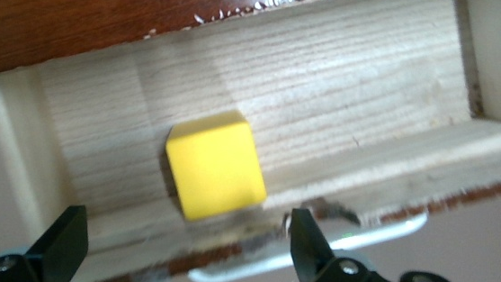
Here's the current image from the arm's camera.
1. What is the lateral distance, with direction, from the gripper tips to the small bright yellow cube located at (211, 155) (cm)?
right: 0.9 cm
2. What's the depth of the small bright yellow cube located at (211, 155) in this frame (cm)?
19.7 cm
